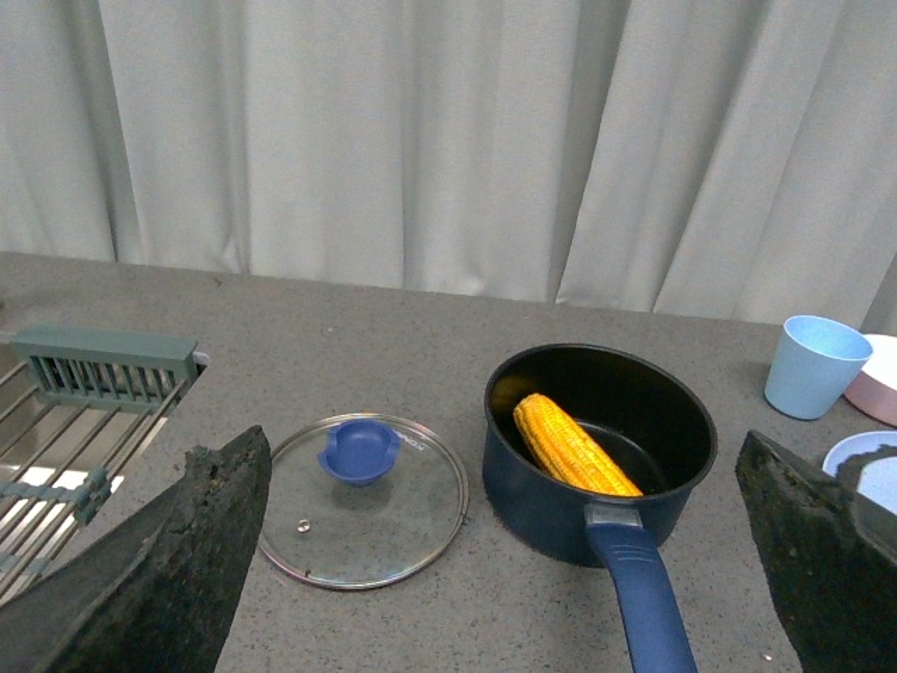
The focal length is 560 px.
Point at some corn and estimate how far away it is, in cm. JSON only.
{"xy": [568, 454], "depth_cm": 40.9}
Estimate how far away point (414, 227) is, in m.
0.691
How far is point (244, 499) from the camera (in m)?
0.087
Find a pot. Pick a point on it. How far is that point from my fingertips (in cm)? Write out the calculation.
Where the fingertips would meet: at (504, 447), depth ≈ 10.2 cm
Pot: at (649, 421), depth ≈ 47.4 cm
Forward = object depth - fingertip depth = 47.4 - 10.2 = 37.2 cm
Right of the fingertips ≈ 16.1 cm
Down from the fingertips ≈ 4.6 cm
Straight-line distance = sqrt(forward^2 + right^2 + down^2) = sqrt(37.2^2 + 16.1^2 + 4.6^2) = 40.8 cm
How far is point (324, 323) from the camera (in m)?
0.648
